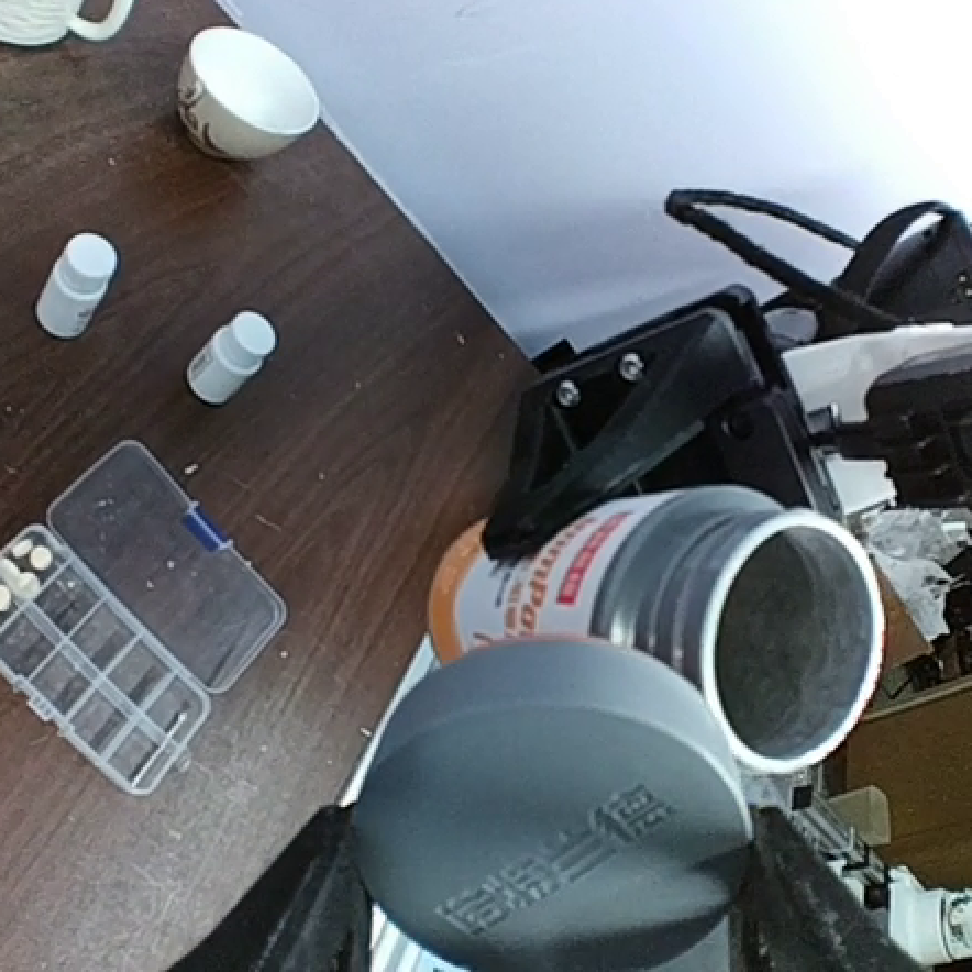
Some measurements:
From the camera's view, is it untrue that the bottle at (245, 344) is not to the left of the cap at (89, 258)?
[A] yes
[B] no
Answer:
B
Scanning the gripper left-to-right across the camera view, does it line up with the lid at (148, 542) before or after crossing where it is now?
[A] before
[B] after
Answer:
A
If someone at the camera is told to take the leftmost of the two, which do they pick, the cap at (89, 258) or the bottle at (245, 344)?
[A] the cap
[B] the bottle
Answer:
A
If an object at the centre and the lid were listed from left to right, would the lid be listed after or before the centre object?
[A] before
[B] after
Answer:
A
